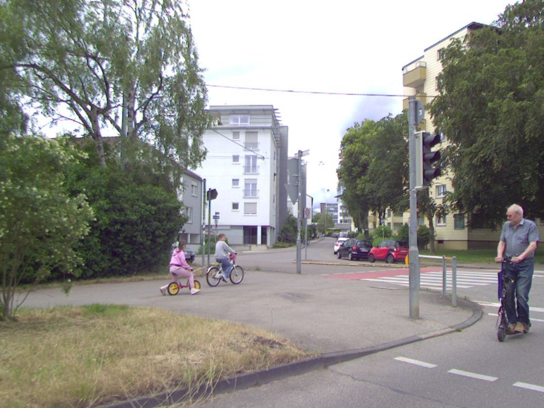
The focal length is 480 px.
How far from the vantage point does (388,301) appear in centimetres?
938

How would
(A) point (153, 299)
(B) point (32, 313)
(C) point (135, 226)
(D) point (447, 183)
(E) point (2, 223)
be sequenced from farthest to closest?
(D) point (447, 183) > (C) point (135, 226) > (A) point (153, 299) > (B) point (32, 313) > (E) point (2, 223)

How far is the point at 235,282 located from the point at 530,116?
2255 centimetres

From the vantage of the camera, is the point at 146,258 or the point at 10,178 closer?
the point at 10,178

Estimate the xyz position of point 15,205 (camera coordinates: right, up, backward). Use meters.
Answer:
(-3.62, -0.03, -6.77)

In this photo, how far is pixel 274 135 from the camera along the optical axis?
64.8 m

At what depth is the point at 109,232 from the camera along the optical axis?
14676mm

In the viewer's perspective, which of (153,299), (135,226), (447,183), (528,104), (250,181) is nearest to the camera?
(153,299)

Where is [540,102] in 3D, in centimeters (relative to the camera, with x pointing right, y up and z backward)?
(1443, 523, -2657)

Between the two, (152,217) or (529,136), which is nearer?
(152,217)

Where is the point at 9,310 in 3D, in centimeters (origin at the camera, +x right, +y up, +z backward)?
(-453, -178, -821)

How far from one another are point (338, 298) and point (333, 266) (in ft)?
43.3

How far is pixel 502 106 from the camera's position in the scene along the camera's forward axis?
2726cm

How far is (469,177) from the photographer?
115 feet

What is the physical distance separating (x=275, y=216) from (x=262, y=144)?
41.8 ft

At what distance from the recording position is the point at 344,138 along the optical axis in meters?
65.7

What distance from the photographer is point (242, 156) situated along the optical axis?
197 ft

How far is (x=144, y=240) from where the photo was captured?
14.9 m

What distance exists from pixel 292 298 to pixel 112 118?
12.8 meters

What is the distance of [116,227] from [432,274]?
36.8ft

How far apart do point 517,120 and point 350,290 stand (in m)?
20.5

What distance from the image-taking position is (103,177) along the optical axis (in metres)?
15.0
